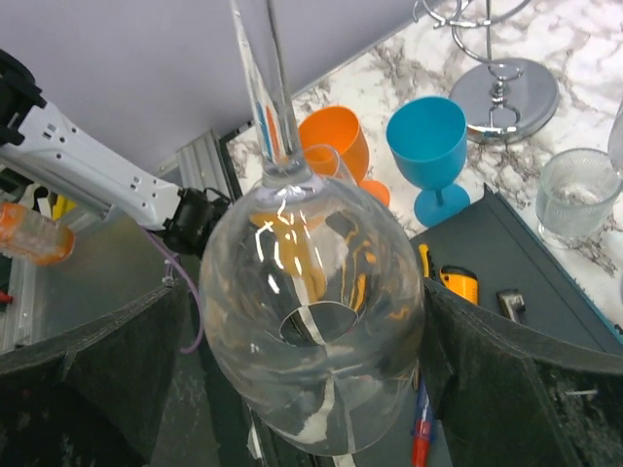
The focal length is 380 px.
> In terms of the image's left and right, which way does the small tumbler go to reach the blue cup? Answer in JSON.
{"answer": "left"}
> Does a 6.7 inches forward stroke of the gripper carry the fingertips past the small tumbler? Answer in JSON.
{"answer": false}
